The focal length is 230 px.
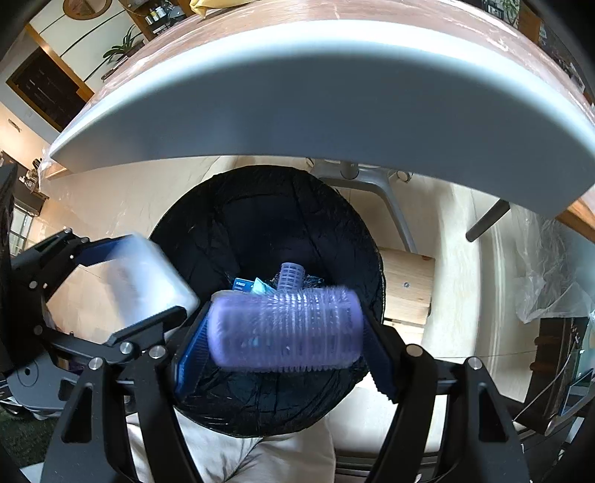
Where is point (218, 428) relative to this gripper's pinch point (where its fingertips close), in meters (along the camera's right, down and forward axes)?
(-0.056, 0.107, 0.008)

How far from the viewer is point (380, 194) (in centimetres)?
70.4

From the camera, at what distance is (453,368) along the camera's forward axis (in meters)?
0.065

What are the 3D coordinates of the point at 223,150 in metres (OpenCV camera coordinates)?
(-0.022, -0.034, 0.072)

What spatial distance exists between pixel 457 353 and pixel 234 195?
914mm

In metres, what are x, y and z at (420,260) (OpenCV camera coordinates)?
(0.243, 0.018, 0.368)

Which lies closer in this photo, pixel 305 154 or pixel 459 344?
pixel 305 154

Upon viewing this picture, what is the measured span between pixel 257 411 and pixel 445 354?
2.643 ft

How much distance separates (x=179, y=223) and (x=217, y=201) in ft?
0.157

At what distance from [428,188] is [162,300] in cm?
102.3

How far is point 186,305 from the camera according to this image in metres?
0.133

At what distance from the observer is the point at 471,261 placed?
699 mm

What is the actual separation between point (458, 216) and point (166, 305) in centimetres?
103.4

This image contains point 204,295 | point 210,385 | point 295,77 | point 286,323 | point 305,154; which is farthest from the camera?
point 204,295

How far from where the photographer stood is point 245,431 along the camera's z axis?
0.136m

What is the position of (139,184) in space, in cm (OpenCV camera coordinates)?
(-80.9, -35.9, 102.5)

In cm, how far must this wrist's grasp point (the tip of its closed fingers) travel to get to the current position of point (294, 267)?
21.9

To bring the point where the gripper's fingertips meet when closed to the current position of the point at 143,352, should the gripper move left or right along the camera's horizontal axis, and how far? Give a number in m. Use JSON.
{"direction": "left", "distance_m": 0.077}

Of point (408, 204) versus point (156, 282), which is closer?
point (156, 282)

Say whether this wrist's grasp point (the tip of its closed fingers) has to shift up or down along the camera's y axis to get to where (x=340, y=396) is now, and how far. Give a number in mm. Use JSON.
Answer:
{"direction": "down", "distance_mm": 63}

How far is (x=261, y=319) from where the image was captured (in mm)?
95

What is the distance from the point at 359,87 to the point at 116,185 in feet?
5.131

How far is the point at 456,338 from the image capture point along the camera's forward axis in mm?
639

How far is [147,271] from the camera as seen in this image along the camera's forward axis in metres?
0.132

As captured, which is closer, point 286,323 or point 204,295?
point 286,323

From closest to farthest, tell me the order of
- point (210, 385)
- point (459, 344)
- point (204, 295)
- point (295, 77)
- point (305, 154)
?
point (295, 77) → point (305, 154) → point (210, 385) → point (204, 295) → point (459, 344)

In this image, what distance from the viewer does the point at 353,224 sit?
0.163 meters
